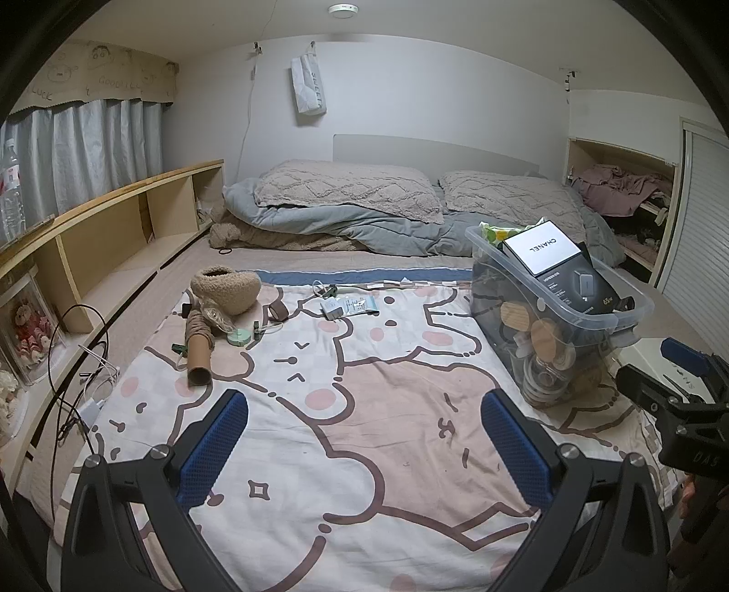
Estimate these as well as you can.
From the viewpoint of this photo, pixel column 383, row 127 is 1078 mm away.
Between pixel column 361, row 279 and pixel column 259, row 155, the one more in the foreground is pixel column 361, row 279.
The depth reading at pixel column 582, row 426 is 313 mm.
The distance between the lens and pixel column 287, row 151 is 1144 mm.
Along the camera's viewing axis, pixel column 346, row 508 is 248 mm out.
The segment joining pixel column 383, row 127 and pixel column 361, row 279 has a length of 857 mm.
